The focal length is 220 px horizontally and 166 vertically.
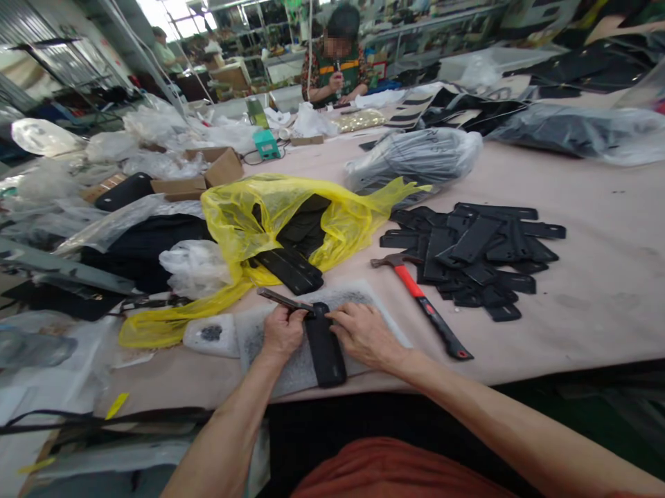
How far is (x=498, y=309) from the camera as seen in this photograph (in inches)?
18.61

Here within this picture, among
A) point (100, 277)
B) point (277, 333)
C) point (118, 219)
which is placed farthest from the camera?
point (118, 219)

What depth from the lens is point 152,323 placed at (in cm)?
42.3

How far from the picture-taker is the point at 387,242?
600mm

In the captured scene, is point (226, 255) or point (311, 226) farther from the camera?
point (311, 226)

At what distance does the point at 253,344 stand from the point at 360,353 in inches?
8.39

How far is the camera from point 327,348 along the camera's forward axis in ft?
1.28

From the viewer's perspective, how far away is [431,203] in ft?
2.22

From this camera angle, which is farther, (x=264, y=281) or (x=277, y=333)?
(x=264, y=281)

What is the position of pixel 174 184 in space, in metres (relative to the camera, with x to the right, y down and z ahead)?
(-0.548, -0.300, 0.689)

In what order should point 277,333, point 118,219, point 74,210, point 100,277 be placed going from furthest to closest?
1. point 74,210
2. point 118,219
3. point 100,277
4. point 277,333

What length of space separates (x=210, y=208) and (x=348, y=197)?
345 millimetres

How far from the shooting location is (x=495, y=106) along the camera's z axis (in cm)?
91.1

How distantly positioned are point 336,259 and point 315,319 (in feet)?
0.64

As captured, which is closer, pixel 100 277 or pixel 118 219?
pixel 100 277

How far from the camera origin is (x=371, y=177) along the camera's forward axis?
61.1cm

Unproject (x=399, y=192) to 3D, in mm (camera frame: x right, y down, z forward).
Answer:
(143, -165, 504)

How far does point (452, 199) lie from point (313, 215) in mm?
415

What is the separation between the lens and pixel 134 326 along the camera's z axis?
15.90 inches

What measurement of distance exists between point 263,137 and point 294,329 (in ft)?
3.38

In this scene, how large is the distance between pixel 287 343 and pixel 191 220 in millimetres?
489

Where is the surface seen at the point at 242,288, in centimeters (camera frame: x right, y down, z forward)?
(-21.7, 12.5, 49.4)

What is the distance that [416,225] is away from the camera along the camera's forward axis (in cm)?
62.1
